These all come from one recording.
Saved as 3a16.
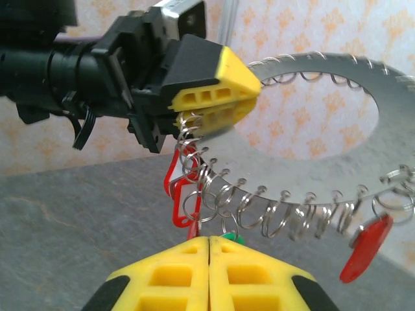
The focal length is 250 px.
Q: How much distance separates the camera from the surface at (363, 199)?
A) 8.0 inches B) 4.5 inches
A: B
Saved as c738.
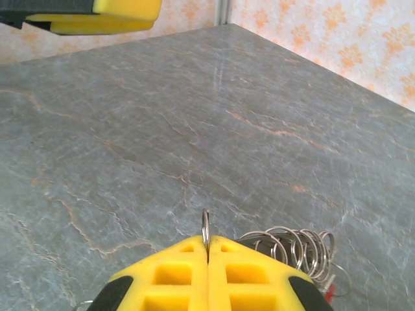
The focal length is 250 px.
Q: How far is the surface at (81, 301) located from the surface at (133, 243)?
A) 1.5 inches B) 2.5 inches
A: B
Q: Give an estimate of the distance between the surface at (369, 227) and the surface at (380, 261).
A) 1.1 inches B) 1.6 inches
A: B
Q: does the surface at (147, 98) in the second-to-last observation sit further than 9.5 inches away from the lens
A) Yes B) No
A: B
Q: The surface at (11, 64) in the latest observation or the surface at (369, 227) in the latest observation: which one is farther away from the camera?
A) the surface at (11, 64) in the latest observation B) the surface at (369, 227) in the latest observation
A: A
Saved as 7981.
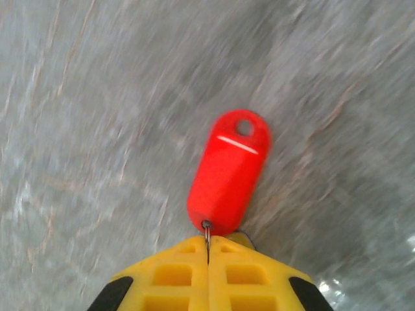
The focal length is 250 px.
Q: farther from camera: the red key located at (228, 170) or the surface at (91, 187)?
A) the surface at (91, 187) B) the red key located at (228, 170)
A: A
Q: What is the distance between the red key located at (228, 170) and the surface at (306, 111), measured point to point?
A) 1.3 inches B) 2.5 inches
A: A
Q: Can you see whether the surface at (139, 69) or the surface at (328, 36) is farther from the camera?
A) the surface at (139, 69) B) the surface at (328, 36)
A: A
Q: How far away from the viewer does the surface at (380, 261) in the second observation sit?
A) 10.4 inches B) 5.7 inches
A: A
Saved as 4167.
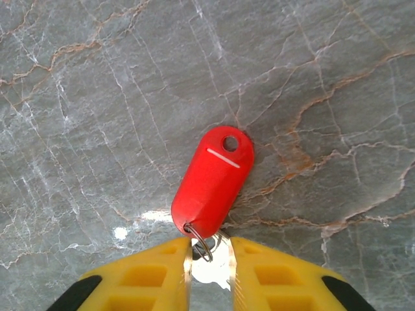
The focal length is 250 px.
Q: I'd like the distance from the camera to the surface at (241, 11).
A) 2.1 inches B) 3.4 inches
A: B
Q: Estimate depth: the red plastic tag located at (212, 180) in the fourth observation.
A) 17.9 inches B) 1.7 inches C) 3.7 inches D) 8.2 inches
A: C
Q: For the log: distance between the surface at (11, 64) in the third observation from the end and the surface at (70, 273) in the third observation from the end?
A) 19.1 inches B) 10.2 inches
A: A
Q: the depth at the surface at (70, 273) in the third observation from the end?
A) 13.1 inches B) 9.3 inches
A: B
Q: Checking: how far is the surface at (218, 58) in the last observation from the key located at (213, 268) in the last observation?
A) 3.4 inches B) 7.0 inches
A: A
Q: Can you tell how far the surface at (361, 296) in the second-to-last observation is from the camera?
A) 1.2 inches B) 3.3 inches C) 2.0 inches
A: B
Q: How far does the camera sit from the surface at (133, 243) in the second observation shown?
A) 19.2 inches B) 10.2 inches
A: B
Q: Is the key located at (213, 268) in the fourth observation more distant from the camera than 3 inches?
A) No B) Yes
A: B
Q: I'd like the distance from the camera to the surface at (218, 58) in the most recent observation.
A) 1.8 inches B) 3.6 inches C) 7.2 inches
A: B
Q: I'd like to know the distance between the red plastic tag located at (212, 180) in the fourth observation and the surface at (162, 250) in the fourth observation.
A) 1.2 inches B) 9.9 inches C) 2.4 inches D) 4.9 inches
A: A
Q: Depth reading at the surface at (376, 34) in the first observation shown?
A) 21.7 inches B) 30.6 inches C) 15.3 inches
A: A
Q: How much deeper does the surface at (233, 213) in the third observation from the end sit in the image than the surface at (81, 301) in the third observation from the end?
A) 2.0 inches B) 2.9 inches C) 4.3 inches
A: B
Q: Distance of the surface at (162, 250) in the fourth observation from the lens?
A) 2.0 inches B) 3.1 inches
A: B
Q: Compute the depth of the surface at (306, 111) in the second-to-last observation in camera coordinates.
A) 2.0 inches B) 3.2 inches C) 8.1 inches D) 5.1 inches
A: B
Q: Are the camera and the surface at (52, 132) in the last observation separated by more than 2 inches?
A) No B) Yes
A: B
